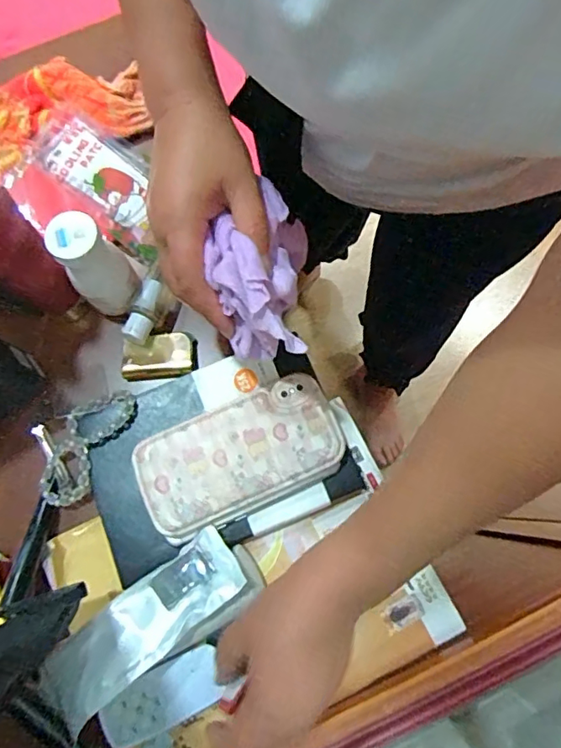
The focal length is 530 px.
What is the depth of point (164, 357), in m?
0.46
